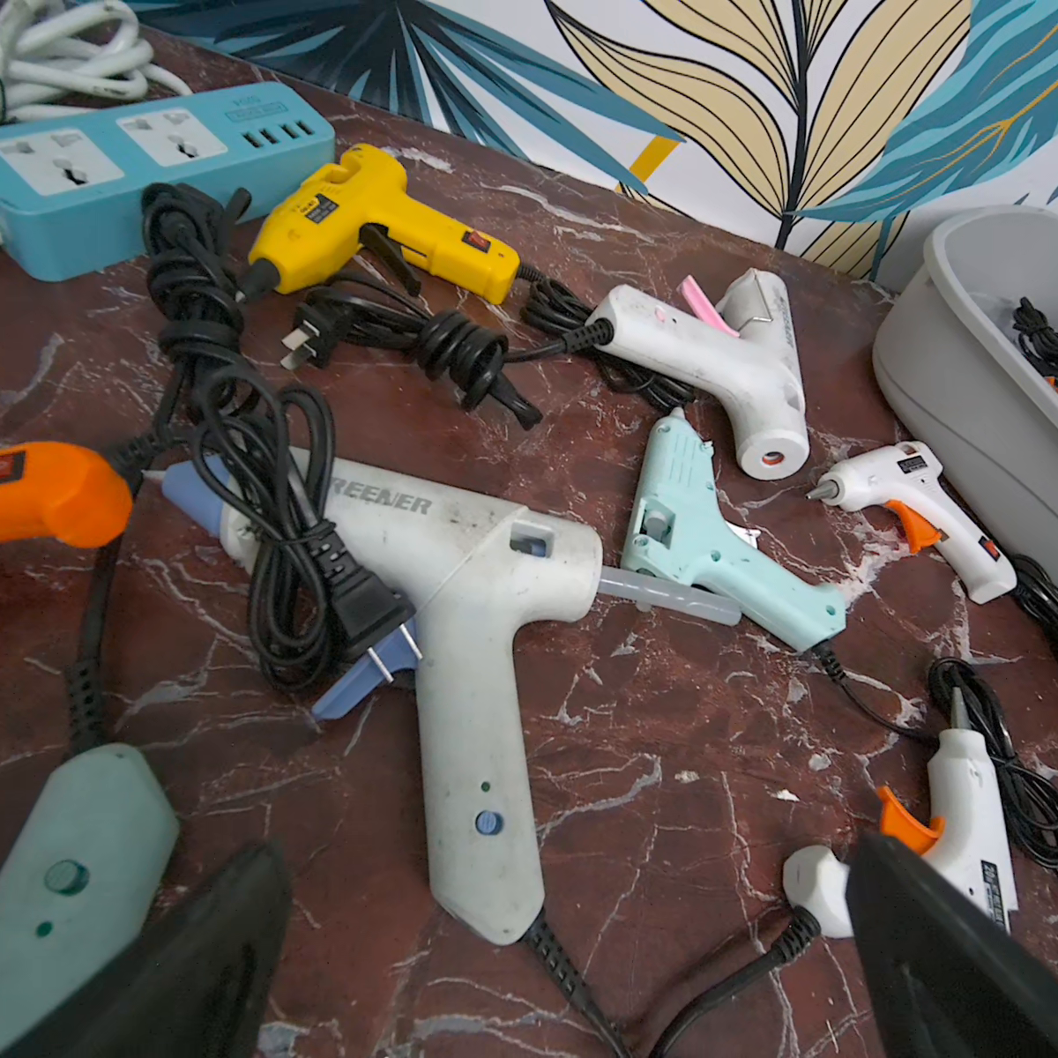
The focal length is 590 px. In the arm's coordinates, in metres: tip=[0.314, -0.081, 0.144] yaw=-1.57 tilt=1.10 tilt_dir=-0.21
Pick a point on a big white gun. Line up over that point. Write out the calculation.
Big white gun: pixel (465, 639)
Going straight down, the gripper lands at: (415, 909)
Error right in the picture ≈ 0.001 m
Error up in the picture ≈ 0.077 m
Picture right, in the arm's axes = (cos(yaw), sin(yaw)) = (cos(-1.57), sin(-1.57)) = (0.001, -1.000)
Picture up, in the arm's axes = (-sin(yaw), cos(yaw)) = (1.000, 0.001)
Move = error right × picture right + error up × picture up = 0.001 × (0.001, -1.000) + 0.077 × (1.000, 0.001) = (0.077, -0.001) m
Goal = tip + move = (0.314, -0.081) + (0.077, -0.001) = (0.391, -0.082) m
Length of the move = √(0.077² + (-0.001)²) = 0.077 m
Lined up already (within 0.02 m)? 0.077 ≥ 0.02, so no
